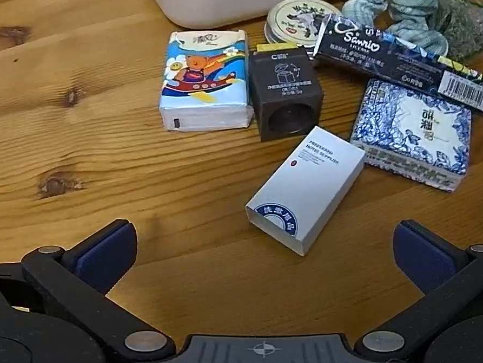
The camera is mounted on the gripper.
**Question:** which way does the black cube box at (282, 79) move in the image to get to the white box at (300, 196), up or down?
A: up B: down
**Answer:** B

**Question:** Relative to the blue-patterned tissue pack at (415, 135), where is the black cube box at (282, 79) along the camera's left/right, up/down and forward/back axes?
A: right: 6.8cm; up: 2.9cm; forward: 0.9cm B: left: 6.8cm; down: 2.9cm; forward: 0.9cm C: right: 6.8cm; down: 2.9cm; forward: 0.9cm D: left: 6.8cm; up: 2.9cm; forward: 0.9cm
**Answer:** D

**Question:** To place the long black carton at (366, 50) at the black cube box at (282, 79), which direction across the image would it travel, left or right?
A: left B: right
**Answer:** A

